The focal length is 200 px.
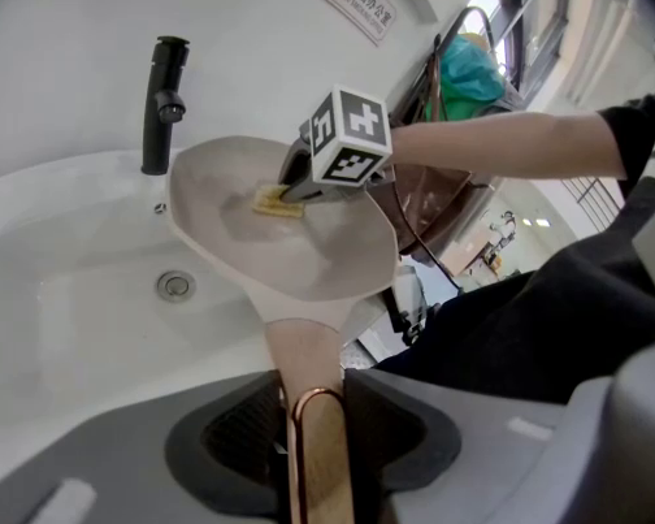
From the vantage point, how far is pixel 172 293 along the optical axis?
25.2 cm

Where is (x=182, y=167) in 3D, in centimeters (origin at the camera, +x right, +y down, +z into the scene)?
(-16.9, -11.7, 18.8)

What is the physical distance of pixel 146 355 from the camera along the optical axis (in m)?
0.176

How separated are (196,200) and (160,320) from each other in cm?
17.8

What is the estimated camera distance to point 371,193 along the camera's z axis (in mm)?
519

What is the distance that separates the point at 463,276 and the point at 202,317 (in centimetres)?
373.3

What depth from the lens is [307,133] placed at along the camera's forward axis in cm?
21.2

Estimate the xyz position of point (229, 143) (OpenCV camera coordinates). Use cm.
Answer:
(-14.3, -18.2, 25.4)

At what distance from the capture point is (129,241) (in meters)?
0.224

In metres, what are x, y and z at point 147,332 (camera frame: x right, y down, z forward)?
(-0.245, 0.093, 0.195)

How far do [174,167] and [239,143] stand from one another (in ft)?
0.429

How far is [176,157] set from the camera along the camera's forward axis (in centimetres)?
17.2

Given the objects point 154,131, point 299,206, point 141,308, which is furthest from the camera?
point 299,206

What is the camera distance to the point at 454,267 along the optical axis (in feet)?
9.582

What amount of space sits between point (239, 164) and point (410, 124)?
1.627 feet

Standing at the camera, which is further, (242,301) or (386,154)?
(242,301)

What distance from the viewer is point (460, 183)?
415 millimetres

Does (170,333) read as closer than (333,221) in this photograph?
Yes

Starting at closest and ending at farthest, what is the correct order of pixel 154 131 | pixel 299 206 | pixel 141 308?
1. pixel 154 131
2. pixel 141 308
3. pixel 299 206

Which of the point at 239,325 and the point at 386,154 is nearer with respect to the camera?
the point at 386,154

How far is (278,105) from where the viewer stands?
0.358 m

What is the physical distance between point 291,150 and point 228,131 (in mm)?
178

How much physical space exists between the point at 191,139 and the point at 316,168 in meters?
0.289
